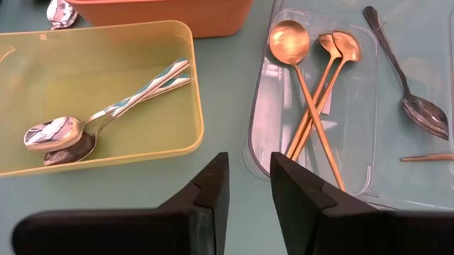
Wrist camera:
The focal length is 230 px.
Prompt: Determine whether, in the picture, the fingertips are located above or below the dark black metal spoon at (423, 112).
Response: below

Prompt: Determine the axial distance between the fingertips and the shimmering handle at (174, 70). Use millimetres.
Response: around 157 mm

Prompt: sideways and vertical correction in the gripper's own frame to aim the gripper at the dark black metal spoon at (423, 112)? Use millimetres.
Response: right 221 mm, down 23 mm

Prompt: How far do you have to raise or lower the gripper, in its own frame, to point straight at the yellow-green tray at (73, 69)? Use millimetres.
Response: up 26 mm

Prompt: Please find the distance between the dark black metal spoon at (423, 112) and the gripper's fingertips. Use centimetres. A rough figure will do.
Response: around 27 cm

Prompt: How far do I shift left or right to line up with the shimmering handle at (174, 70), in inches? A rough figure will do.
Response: left 3 in

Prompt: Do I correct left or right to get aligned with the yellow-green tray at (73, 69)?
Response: left

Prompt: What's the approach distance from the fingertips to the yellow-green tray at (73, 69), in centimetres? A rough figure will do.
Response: around 16 cm

